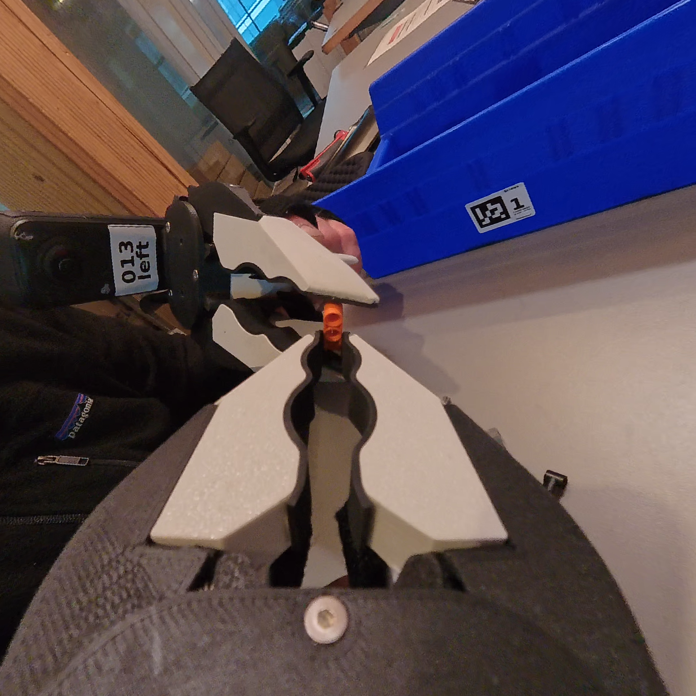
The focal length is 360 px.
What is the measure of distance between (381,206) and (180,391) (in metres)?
0.290

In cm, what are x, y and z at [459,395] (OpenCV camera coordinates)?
(7.2, 3.2, 23.9)

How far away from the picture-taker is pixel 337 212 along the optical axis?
1.021ft

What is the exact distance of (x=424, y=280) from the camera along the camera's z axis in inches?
13.10

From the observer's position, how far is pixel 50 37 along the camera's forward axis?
0.514 meters

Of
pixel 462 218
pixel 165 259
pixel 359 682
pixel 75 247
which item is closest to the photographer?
pixel 359 682

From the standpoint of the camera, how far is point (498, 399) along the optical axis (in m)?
0.222

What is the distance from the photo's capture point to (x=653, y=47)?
0.182m

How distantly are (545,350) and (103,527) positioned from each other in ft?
0.759

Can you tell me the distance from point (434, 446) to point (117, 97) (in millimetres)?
4084

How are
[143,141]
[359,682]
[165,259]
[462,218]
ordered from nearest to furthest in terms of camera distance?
[359,682] → [165,259] → [462,218] → [143,141]

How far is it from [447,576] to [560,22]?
17.66 inches

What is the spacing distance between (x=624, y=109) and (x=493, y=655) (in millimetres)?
262

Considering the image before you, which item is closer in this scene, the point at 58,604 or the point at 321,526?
the point at 58,604

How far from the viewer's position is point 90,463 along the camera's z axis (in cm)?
26.5

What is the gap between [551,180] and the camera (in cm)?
24.8

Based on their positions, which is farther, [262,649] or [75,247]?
[75,247]

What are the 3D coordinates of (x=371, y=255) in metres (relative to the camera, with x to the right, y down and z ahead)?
(0.021, -0.086, 0.348)

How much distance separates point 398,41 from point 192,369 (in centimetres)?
109.1

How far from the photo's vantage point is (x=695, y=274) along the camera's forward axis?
0.201m

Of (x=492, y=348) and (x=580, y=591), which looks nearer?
(x=580, y=591)

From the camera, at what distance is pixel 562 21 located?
0.334 meters

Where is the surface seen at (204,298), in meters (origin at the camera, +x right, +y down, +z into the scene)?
(-0.082, -0.028, 0.203)
